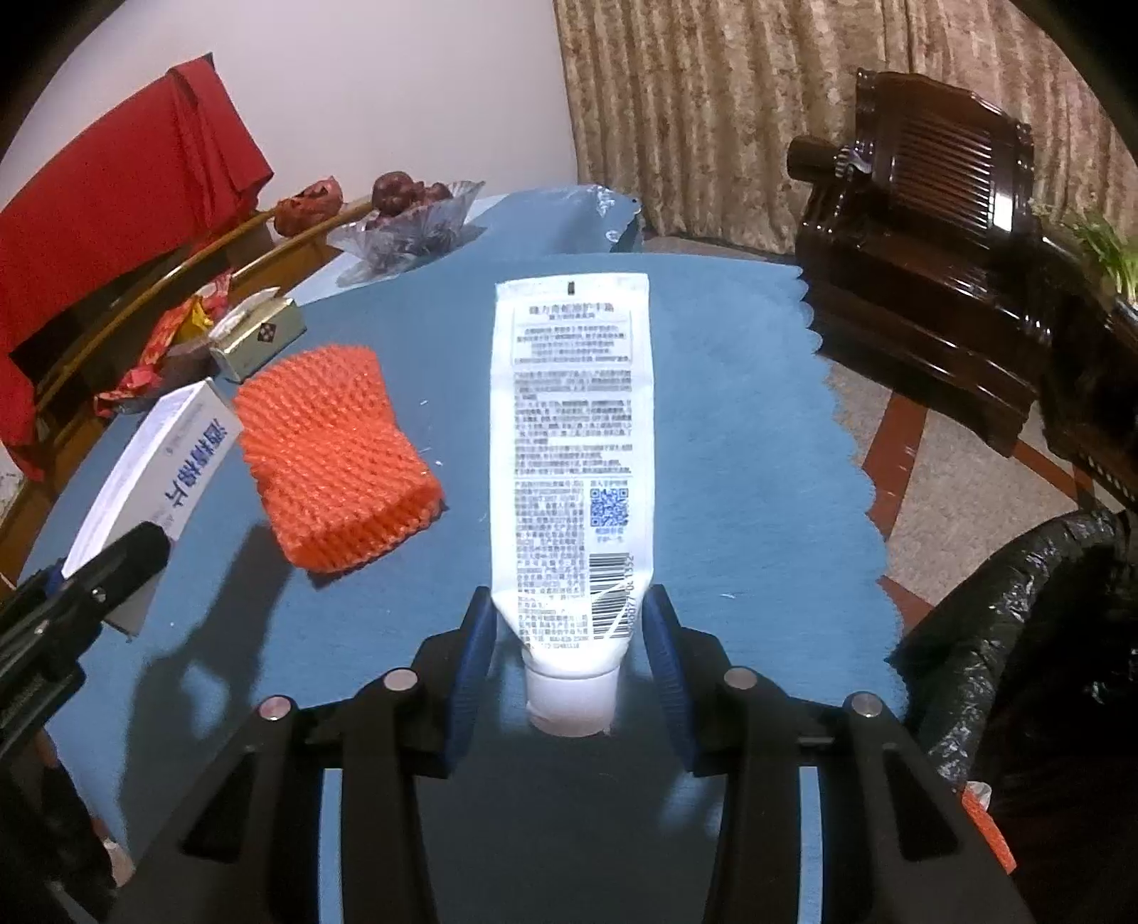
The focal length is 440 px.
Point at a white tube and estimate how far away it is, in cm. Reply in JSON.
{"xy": [571, 455], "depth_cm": 11.9}
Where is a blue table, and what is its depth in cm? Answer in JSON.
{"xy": [747, 455], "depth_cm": 21.6}
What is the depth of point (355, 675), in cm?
16.4
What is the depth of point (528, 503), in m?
0.120
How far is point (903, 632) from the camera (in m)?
0.136
